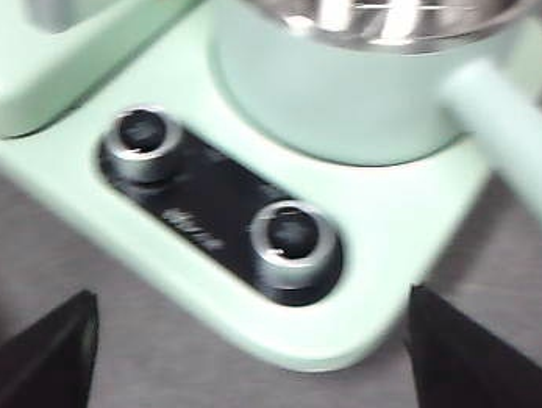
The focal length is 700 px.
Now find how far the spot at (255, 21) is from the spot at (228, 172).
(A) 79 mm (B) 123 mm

(A) 79 mm

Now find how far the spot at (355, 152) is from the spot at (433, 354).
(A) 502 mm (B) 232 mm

(B) 232 mm

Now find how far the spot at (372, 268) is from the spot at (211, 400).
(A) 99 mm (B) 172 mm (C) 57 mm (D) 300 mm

(A) 99 mm

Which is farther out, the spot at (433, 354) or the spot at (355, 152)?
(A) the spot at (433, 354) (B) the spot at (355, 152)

(B) the spot at (355, 152)

